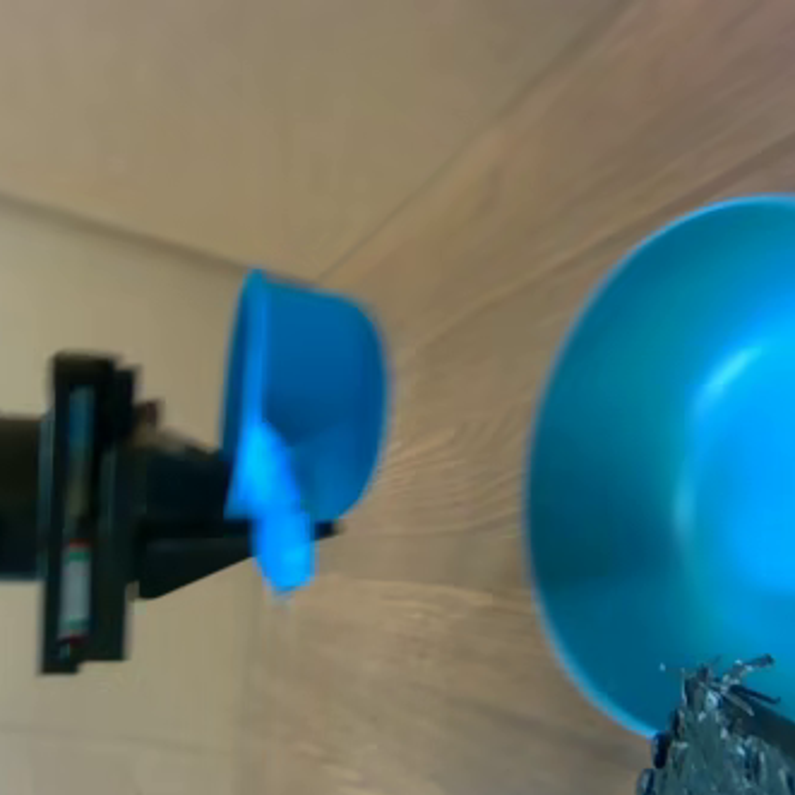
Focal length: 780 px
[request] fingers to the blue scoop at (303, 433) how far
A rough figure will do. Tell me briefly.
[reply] It's 14 centimetres.
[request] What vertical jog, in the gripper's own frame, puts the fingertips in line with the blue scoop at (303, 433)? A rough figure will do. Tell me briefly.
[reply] You'd move 3 centimetres down.
